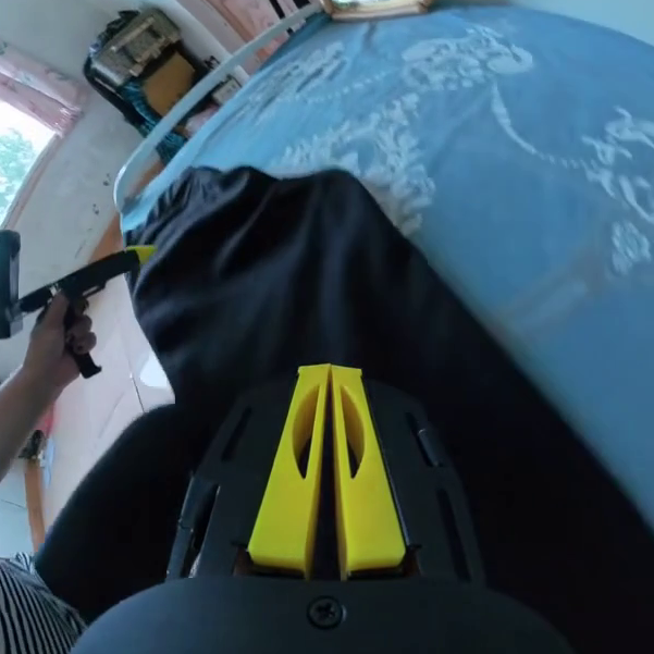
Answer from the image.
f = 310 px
Q: What's the camera's distance to the spot at (x=227, y=359) in mm? Roughly is fine. Use a full sentence.
A: From the lens, the spot at (x=227, y=359) is about 406mm away.
Q: Can you tell how far the spot at (x=531, y=186) is from the camera in mm? Roughly is fine. Use a full sentence.
A: The distance from the camera to the spot at (x=531, y=186) is 316mm.
Q: Do you think the spot at (x=477, y=371) or the spot at (x=358, y=300) is closer to the camera? Use a full sentence.
A: Of the two, the spot at (x=477, y=371) and the spot at (x=358, y=300), the one nearest the camera is the spot at (x=477, y=371).
Q: Check if the spot at (x=555, y=213) is closer to camera than the spot at (x=531, y=394).
A: no
Q: How far away does the spot at (x=522, y=153) sit from the point where this was shot in mm? Roughly is fine. Use a full sentence.
A: The spot at (x=522, y=153) is at a depth of 337mm.
